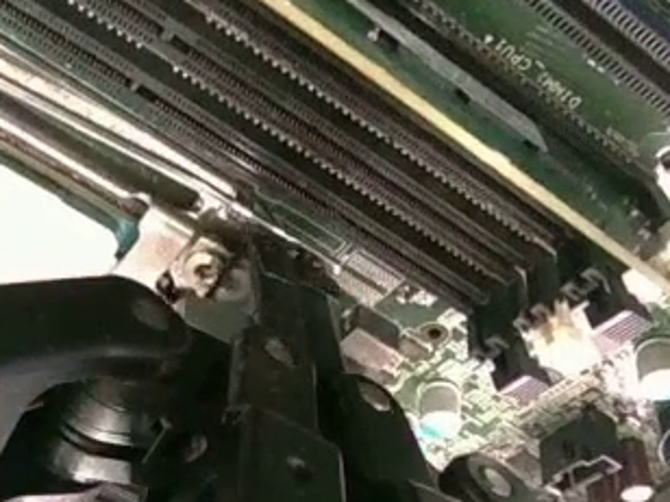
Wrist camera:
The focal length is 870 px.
Query: In this picture, how far from the camera is the point at (x=453, y=333), in centimetres? Just the number.
Result: 16.8
Query: Say how far the point at (x=253, y=94) is from the point at (x=621, y=244). (in centimetres) Just the number.
Result: 5.7
Query: Please tell me the depth of the point at (x=610, y=385) as seen from the camera. (in centimetres) Just the number.
Result: 17.4
Query: Tell me which of the point at (x=621, y=244) and the point at (x=444, y=355) sits nearer to the lens.
Result: point at (x=621, y=244)
Query: Kindly provide the distance between the point at (x=444, y=355) and the point at (x=127, y=11). (in centimetres) Just the number.
Result: 8.8
Query: What depth does the camera see the point at (x=127, y=11) at, in centimetres? Just the number.
Result: 12.7
Query: Where along the depth axis is the point at (x=253, y=94), counting from the camera, in centimetres? Just the number.
Result: 13.5
